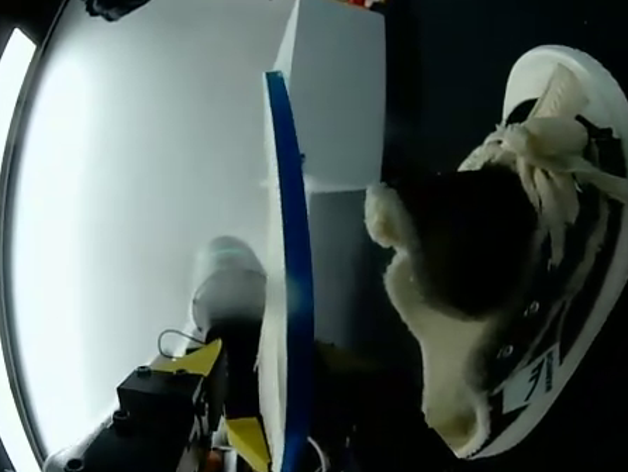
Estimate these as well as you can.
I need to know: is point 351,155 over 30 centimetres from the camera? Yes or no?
yes
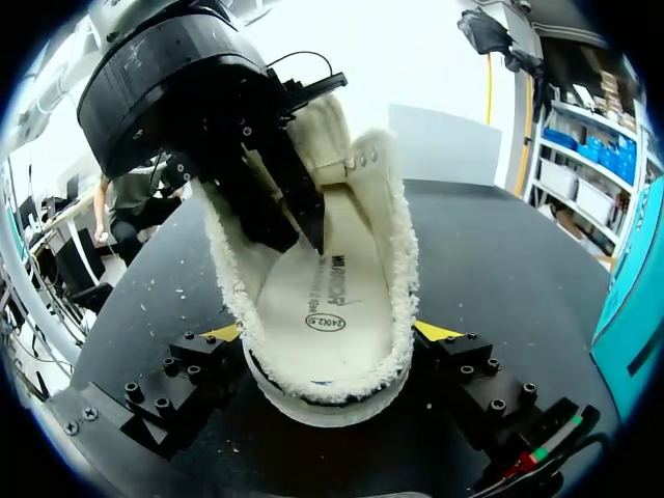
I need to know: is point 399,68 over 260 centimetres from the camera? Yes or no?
no
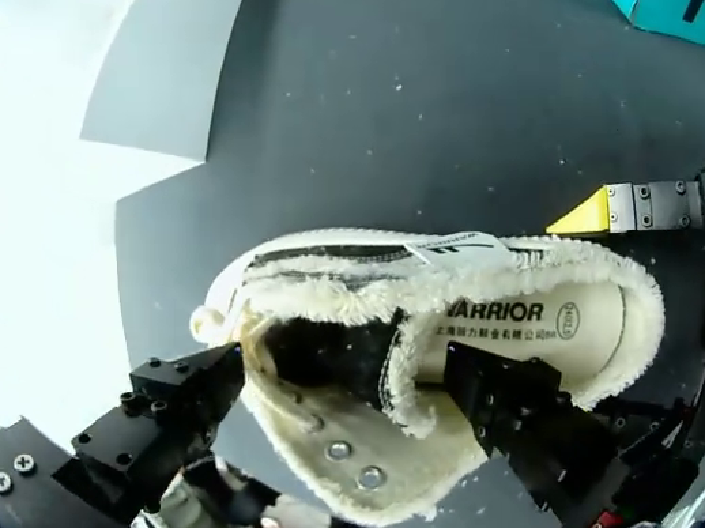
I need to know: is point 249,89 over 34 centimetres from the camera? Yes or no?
no
